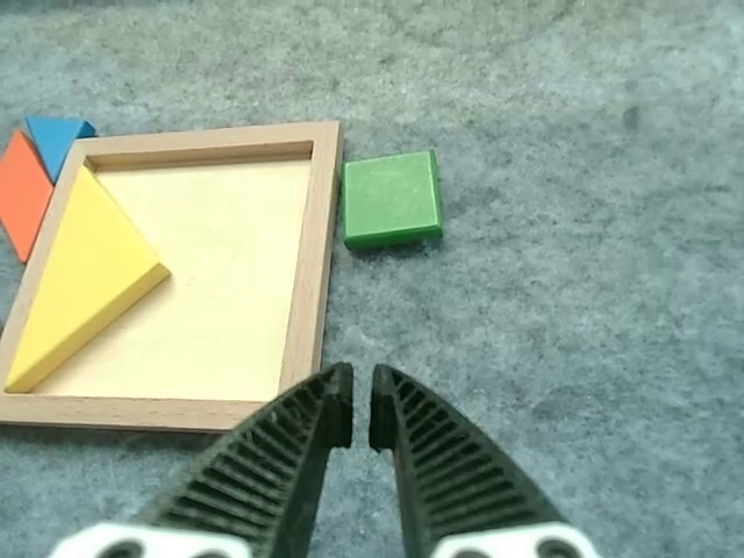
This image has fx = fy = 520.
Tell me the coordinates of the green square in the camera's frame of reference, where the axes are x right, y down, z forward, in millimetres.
(2, -31, 188)
